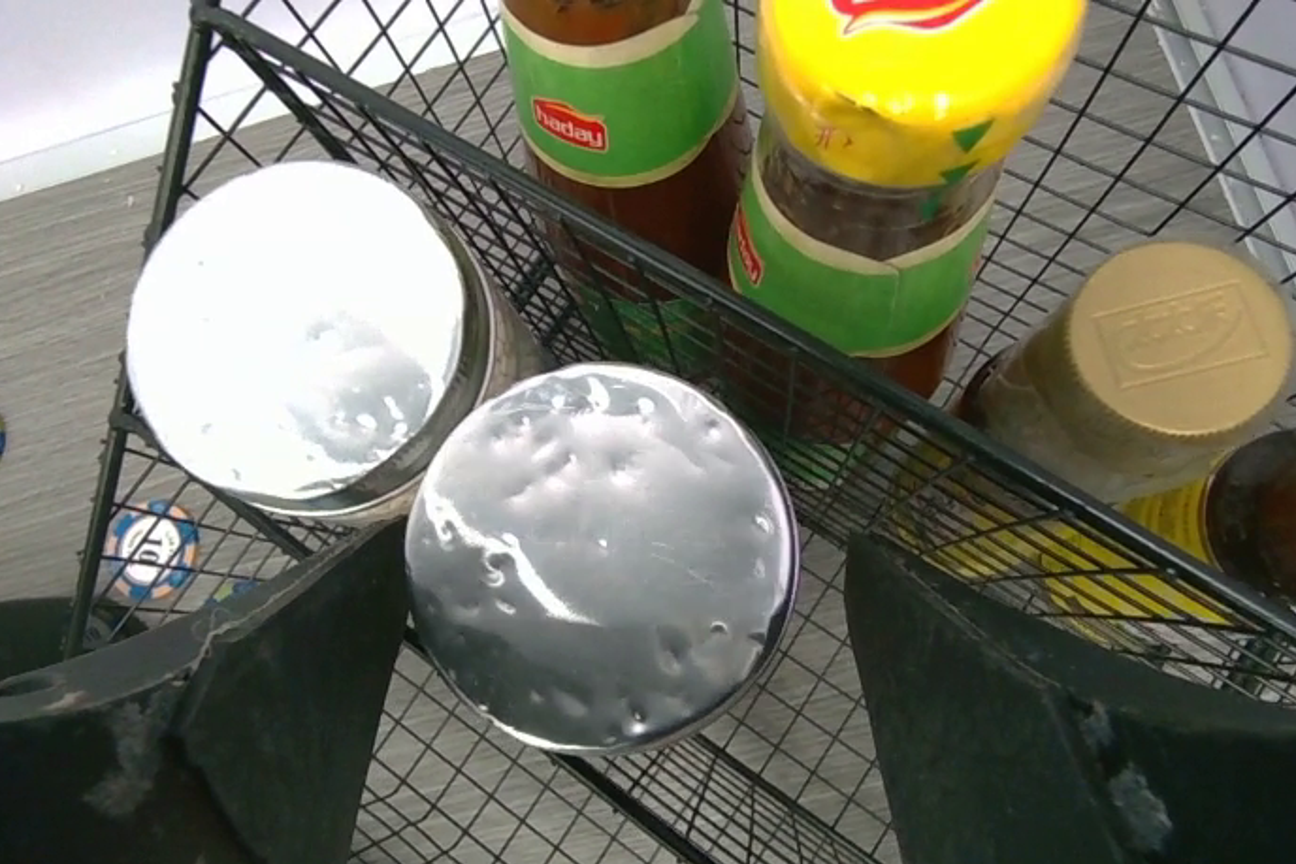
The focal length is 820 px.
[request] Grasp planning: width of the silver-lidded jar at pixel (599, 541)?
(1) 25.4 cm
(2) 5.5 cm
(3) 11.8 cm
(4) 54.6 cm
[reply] 2
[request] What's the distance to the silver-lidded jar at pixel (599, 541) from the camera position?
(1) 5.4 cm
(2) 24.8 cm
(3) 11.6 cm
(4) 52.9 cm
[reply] 3
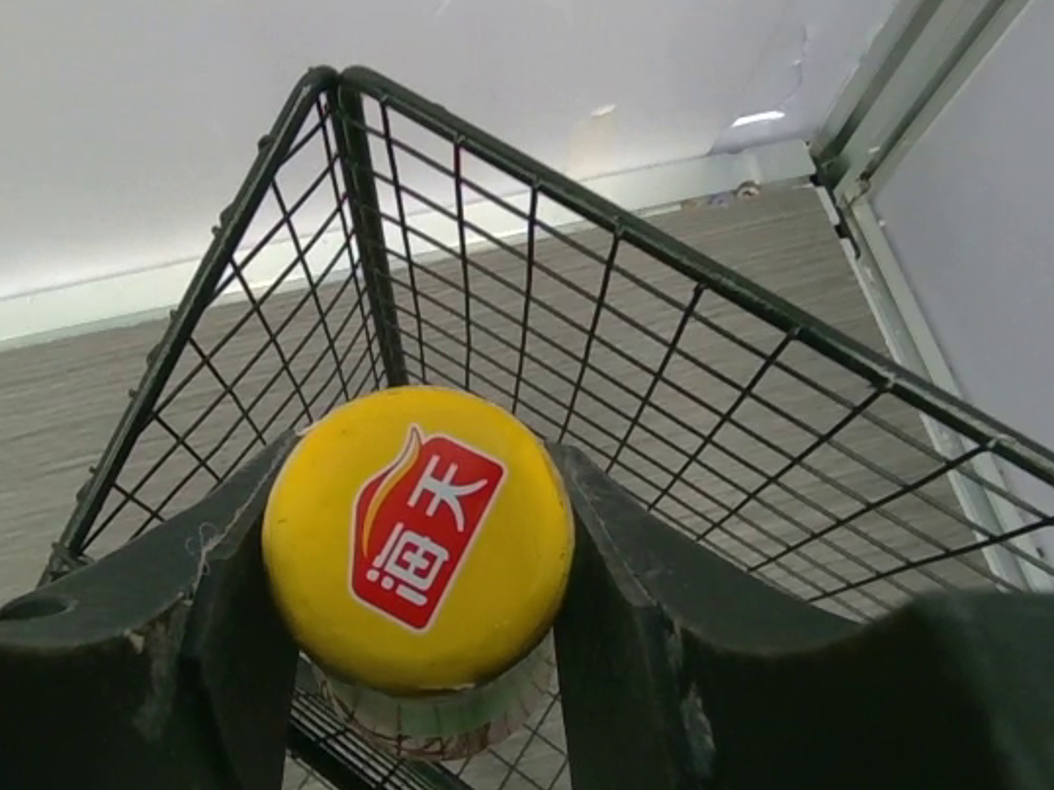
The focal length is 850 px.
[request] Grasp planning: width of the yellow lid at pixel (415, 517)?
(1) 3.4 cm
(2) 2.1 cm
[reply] 1
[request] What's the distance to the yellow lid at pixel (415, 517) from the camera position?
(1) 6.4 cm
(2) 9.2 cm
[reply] 2
